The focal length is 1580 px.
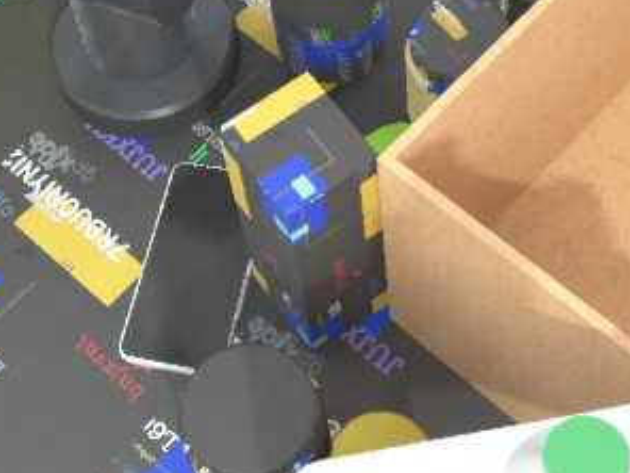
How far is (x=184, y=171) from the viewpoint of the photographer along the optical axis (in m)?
1.13

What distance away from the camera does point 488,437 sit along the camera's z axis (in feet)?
2.39

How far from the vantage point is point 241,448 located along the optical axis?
2.966ft

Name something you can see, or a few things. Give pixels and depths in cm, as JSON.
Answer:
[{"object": "jar", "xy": [252, 435], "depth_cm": 90.7}, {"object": "phone", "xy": [190, 275], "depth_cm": 108.9}]

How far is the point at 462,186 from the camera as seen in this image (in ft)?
3.27
